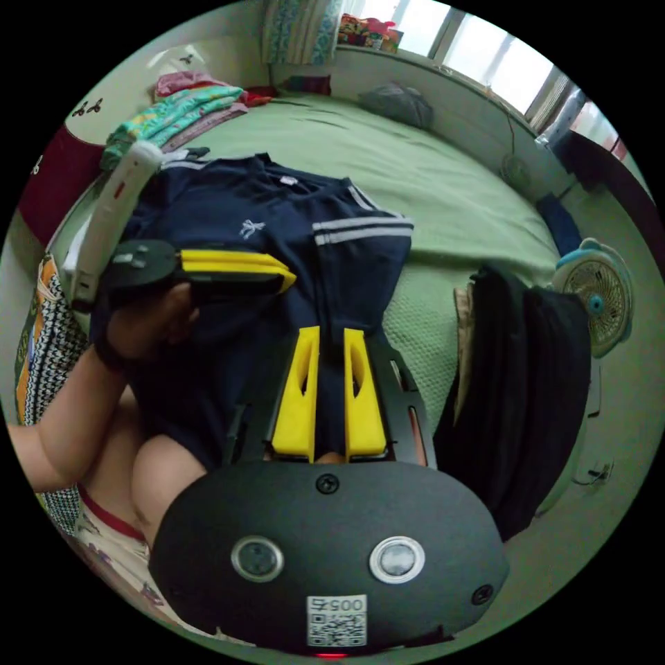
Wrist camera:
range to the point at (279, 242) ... 0.23 m
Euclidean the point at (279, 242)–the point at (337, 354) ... 0.16 m
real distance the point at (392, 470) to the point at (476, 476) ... 0.15 m
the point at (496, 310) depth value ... 0.17 m
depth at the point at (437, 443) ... 0.19 m
